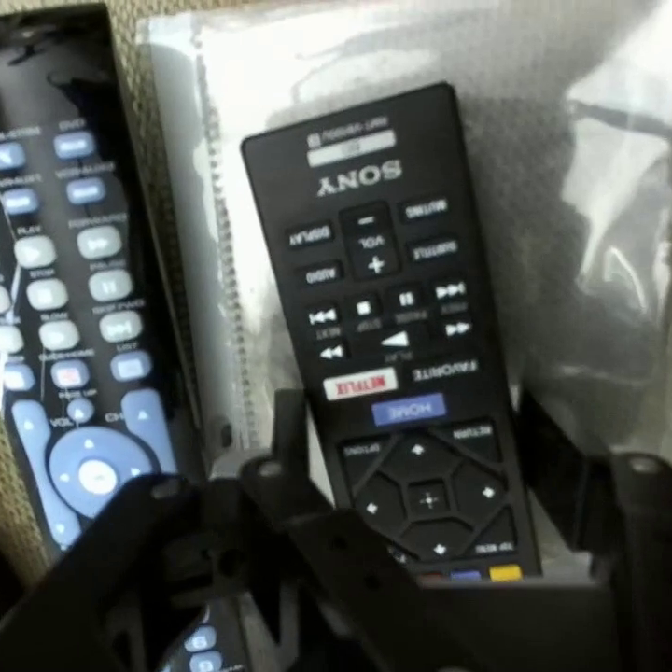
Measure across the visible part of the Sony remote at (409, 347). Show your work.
Physical size ~ 4.5 cm
Edge pixels: (298, 372), (499, 328)
Size in the image = sqrt((499 - 298)**2 + (372 - 328)**2) = 206 px
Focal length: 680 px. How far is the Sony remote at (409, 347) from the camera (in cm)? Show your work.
Distance = focal length * physical size / size in the image = 680 * 4.5 / 206 = 14.9 cm
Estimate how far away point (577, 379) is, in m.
0.161
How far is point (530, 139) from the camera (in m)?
0.148
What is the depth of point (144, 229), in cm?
14.7
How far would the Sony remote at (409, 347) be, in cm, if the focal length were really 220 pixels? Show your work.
Distance = focal length * physical size / size in the image = 220 * 4.5 / 206 = 4.8 cm
